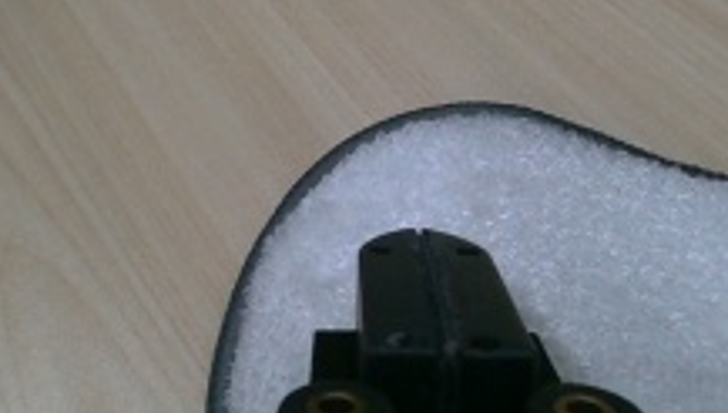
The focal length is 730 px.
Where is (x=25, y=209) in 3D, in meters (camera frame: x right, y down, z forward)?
(-0.073, 0.001, 0.154)

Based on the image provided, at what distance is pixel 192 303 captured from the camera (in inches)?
5.45

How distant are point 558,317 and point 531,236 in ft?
0.06

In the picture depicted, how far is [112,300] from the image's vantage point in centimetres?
14.0

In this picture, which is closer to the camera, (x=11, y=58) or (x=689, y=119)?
(x=689, y=119)

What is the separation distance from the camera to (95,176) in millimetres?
157

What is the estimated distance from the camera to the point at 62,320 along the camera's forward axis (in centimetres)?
13.9

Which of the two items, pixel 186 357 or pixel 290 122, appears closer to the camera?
pixel 186 357

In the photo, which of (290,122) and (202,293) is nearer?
(202,293)

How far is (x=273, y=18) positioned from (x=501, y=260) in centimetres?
8.4

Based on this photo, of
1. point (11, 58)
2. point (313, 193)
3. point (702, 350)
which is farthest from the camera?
point (11, 58)

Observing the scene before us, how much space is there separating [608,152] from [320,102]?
62 millimetres

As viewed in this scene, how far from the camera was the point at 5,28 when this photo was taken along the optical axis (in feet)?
0.61

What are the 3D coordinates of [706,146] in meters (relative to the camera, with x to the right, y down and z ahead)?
(0.068, -0.012, 0.148)

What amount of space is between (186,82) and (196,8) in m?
0.02

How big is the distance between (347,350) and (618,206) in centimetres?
7.7

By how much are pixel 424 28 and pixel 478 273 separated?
93 mm

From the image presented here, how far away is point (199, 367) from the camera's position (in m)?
0.13

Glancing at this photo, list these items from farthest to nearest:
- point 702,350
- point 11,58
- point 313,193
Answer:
point 11,58, point 313,193, point 702,350

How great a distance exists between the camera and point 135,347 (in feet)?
0.44

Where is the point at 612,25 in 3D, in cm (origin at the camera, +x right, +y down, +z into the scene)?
(5.6, -4.1, 16.7)

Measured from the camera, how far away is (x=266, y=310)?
0.14m

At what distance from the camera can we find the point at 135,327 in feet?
0.45
